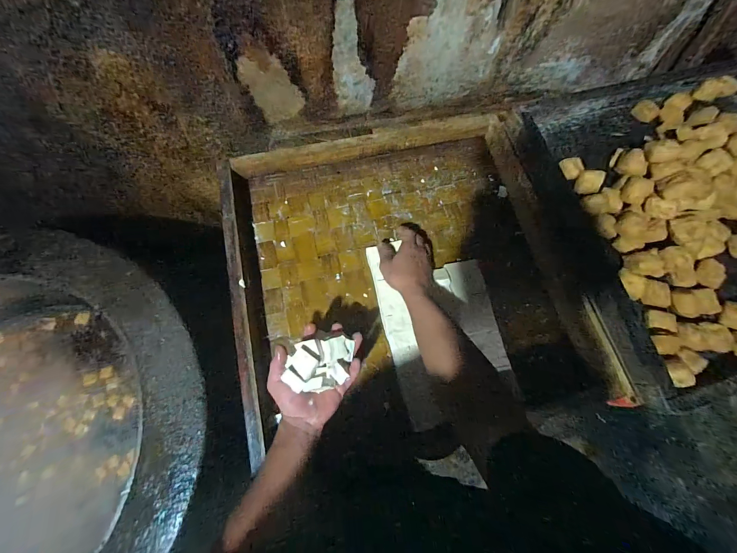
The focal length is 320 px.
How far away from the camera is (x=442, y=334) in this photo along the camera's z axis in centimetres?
46.9

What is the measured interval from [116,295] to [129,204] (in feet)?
1.318

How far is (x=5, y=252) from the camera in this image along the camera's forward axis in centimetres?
87.3

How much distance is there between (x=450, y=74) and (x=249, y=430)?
3.463 ft

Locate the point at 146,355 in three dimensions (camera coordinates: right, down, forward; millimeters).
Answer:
(-518, 185, 744)

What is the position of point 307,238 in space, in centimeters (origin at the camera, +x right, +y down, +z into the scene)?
(-12.2, -7.6, 63.9)

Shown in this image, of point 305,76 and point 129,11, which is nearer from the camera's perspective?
point 129,11

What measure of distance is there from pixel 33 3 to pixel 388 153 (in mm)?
742

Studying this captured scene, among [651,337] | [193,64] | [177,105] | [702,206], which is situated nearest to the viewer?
[651,337]

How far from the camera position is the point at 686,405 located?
1.581 feet

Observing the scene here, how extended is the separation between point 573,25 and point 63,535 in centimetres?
189.8

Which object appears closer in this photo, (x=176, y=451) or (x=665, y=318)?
(x=665, y=318)

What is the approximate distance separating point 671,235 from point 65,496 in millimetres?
1472

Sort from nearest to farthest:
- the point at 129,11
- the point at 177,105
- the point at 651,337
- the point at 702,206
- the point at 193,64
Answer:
1. the point at 651,337
2. the point at 702,206
3. the point at 129,11
4. the point at 193,64
5. the point at 177,105

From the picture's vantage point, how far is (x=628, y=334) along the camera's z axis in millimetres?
521

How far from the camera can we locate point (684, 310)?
54.7 cm

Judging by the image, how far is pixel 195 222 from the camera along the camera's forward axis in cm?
117.8

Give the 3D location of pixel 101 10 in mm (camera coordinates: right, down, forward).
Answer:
(-545, -542, 649)

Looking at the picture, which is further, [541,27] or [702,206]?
[541,27]

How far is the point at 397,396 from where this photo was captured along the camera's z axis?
1.794 ft

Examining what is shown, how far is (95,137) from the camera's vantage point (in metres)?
0.881

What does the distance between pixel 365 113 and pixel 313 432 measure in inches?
36.28

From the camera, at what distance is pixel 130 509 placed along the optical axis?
639 mm
